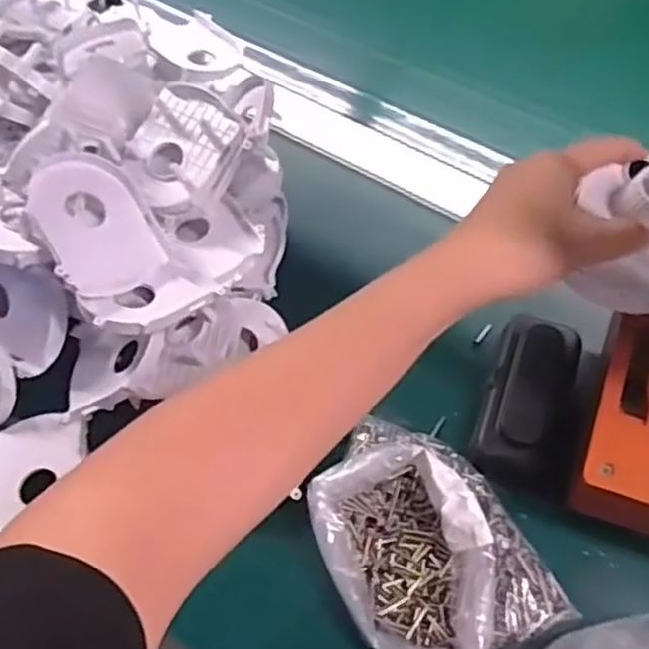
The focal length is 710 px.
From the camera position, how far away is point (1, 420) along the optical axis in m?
0.444

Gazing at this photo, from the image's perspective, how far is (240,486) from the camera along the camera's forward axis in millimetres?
309

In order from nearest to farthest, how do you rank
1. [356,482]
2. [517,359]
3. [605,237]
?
1. [605,237]
2. [356,482]
3. [517,359]

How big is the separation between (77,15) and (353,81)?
68.5 centimetres

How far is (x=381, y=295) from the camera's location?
327 mm

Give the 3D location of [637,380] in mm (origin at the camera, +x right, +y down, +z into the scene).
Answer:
(173, 31, 392)

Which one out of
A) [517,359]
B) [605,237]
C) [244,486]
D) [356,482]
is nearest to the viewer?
[244,486]

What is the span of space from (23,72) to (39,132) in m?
0.077

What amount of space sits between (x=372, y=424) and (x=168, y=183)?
0.200 metres

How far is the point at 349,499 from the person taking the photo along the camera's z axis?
0.411 metres

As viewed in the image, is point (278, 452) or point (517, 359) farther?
point (517, 359)

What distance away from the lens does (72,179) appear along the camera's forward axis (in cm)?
41.0

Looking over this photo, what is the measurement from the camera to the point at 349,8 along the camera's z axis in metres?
1.140

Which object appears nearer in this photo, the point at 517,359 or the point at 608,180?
the point at 608,180

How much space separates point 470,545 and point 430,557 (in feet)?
0.099

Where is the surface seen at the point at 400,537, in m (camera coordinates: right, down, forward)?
(0.044, 0.123, 0.405)

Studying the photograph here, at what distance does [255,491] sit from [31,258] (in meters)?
0.194

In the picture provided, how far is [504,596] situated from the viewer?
377 mm

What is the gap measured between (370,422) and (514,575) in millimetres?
122

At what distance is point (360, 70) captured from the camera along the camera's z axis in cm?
120.2

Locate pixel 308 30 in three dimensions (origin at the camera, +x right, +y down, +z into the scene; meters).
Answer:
(-0.026, -0.479, 1.176)

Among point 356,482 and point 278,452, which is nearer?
point 278,452

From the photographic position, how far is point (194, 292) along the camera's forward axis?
424mm
